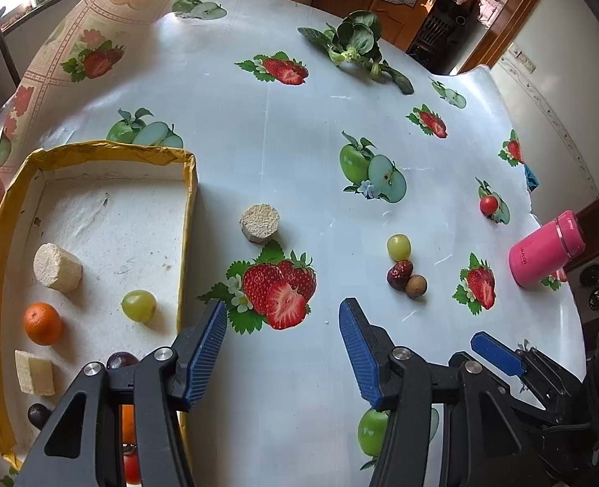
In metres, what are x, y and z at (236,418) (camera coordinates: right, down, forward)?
(-0.044, 0.131, 0.154)

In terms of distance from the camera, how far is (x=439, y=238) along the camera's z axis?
271mm

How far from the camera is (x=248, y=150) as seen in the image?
23.5 centimetres

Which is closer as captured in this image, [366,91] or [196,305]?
[196,305]

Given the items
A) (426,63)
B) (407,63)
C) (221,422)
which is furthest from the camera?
(426,63)

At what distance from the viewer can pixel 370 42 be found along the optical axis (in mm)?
301

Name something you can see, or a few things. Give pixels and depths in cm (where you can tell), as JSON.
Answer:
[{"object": "mandarin", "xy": [42, 324]}, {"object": "pale cube", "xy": [35, 373]}, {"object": "yellow-rimmed tray", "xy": [189, 198], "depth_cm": 16.8}, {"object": "table", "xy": [295, 140], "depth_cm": 25.2}, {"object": "pale cylinder", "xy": [57, 267]}, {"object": "green grape", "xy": [139, 306], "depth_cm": 14.8}]

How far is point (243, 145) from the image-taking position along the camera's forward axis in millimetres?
235

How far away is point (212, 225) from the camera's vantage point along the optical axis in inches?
8.17

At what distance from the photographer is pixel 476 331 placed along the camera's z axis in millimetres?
233

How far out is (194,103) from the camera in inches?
8.94

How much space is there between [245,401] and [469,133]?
54.0cm

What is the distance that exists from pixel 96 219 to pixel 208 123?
145mm

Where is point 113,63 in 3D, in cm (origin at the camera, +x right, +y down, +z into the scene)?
(-23.4, -23.2, 20.1)

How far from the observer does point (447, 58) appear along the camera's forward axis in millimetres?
1933

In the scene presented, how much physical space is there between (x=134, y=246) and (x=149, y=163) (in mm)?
74

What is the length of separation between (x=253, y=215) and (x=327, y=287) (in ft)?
0.285

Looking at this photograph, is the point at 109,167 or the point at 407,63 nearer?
the point at 109,167
